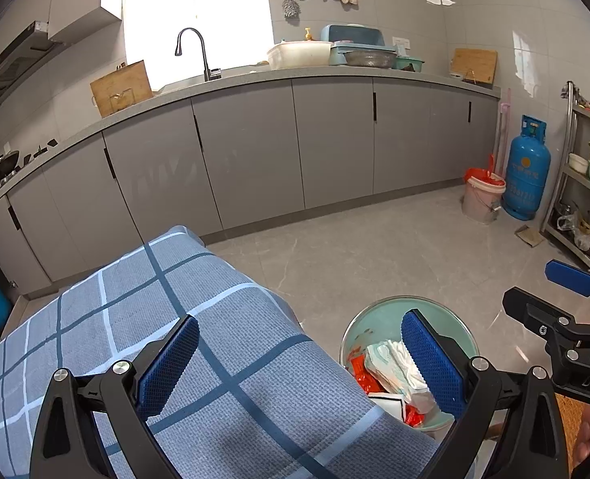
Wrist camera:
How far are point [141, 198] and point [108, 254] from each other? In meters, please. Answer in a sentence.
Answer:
The segment joining point [141, 198] and point [108, 254] has a length of 0.394 m.
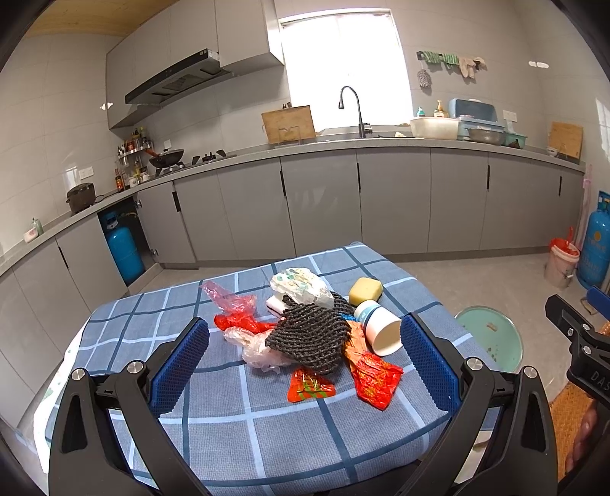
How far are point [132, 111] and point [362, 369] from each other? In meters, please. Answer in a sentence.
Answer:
The segment joining point [132, 111] and point [362, 369] has a length of 2.416 m.
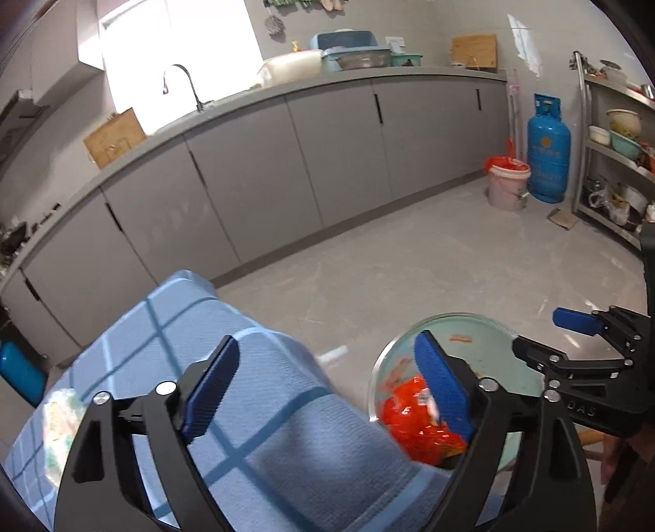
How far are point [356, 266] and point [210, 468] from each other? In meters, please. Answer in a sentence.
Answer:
The segment joining point [356, 266] and point [210, 468] has a length of 0.960 m.
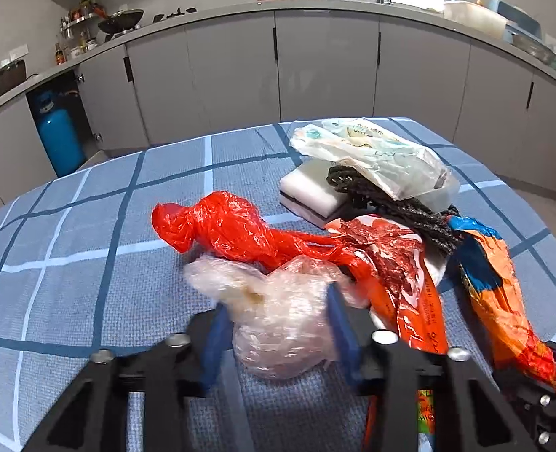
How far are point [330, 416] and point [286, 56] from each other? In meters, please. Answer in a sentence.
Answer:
The segment joining point [330, 416] and point [286, 56] has a length of 1.154 m.
